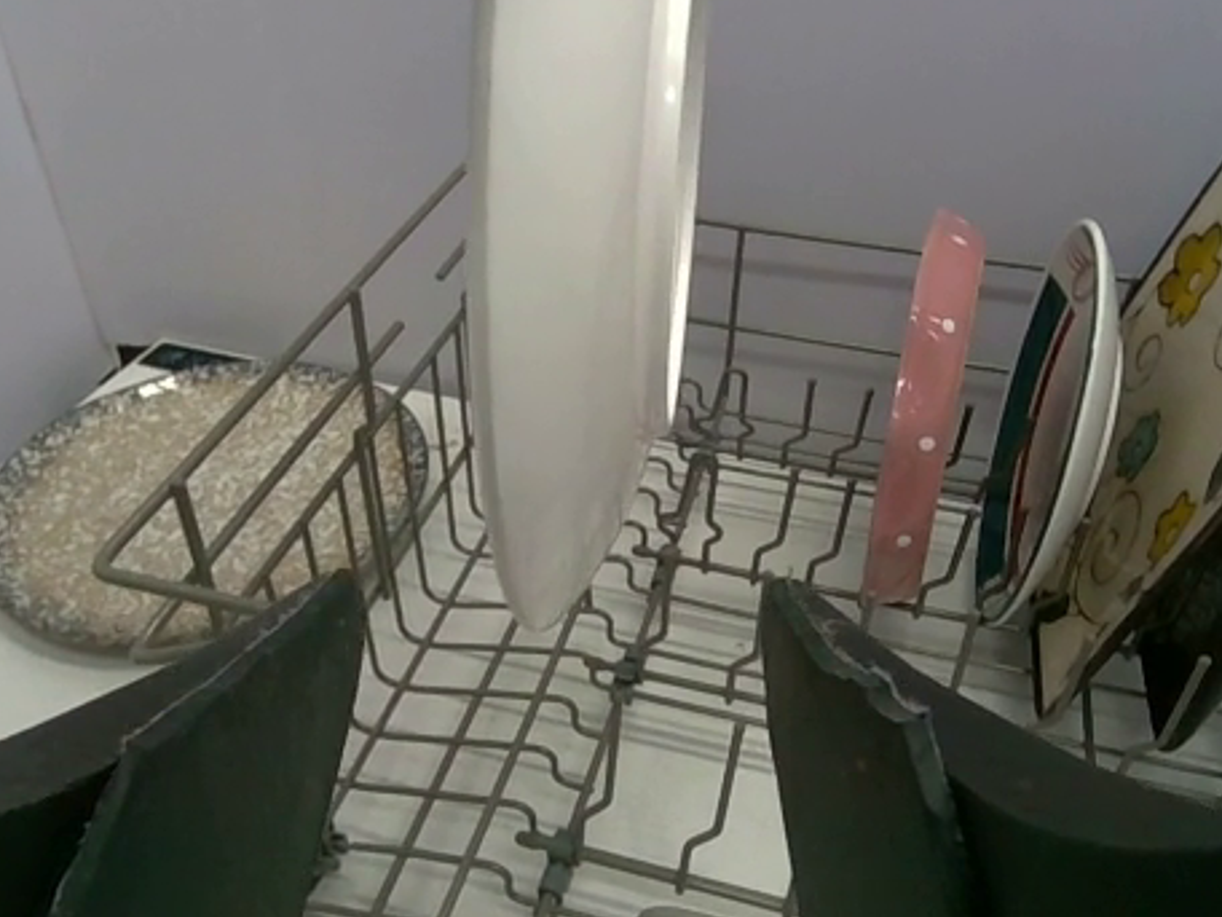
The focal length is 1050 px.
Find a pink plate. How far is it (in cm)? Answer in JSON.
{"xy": [923, 406], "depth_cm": 42.5}
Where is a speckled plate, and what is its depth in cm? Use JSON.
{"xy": [92, 510], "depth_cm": 65.2}
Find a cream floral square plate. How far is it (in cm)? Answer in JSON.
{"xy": [1164, 419], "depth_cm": 48.6}
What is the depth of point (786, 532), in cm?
62.5
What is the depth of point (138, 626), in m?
0.57
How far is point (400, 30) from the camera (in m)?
0.61
